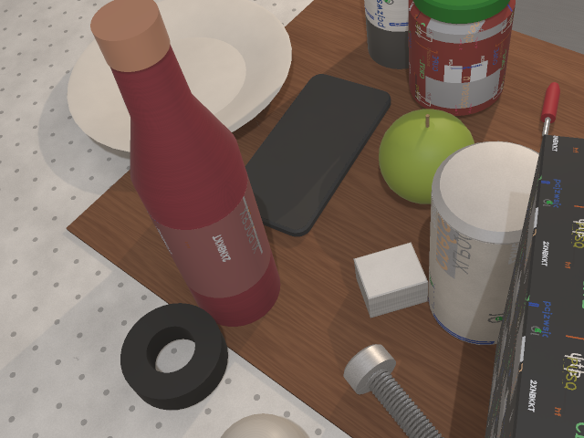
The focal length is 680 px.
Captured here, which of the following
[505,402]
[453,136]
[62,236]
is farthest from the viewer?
[62,236]

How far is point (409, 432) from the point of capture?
38.1 centimetres

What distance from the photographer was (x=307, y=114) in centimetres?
55.1

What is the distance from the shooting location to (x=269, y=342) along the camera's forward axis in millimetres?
446

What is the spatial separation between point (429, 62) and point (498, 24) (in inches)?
2.18

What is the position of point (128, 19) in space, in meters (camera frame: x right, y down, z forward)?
(-0.069, -0.085, 0.288)

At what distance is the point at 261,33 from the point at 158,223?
0.298 metres

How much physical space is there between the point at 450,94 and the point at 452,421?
243 millimetres

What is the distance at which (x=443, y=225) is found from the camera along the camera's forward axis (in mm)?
344

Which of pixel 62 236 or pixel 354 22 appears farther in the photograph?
pixel 354 22

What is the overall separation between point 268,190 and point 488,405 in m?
0.218

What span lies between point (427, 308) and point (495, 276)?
97 mm

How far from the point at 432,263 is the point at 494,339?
68 millimetres

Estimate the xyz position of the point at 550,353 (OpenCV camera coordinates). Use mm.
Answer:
(81, 42, 213)

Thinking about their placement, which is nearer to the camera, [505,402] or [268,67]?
[505,402]

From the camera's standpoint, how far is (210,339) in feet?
1.417

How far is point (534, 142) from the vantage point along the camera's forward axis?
510 mm

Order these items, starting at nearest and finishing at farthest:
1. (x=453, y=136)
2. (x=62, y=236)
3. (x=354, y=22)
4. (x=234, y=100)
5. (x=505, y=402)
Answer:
(x=505, y=402) → (x=453, y=136) → (x=62, y=236) → (x=234, y=100) → (x=354, y=22)

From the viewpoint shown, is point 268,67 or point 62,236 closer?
point 62,236

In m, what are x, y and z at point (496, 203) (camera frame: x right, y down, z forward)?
(0.102, -0.008, 0.337)

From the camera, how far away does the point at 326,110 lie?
0.550 metres

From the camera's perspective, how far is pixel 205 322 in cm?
44.0

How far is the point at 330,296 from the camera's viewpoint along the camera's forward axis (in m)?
0.459
